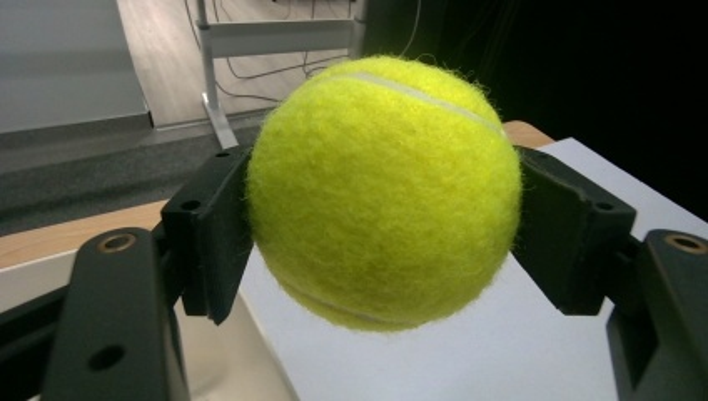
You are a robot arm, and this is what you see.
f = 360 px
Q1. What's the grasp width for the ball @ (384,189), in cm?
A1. Around 6.9 cm across.

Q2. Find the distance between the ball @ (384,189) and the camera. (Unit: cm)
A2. The depth is 7.6 cm.

